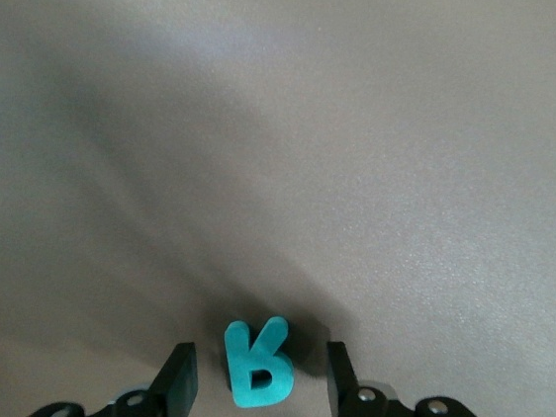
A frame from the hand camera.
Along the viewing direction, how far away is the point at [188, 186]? It's roughly 158 mm from the lens.
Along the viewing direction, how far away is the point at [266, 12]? It's roughly 154 mm from the lens.
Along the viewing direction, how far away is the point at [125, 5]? It's roughly 156 mm from the lens.
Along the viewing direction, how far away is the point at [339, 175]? It's roughly 156 mm from the lens.
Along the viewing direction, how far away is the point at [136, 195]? It's roughly 159 mm from the lens.
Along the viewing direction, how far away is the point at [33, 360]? It's roughly 163 mm from the lens.
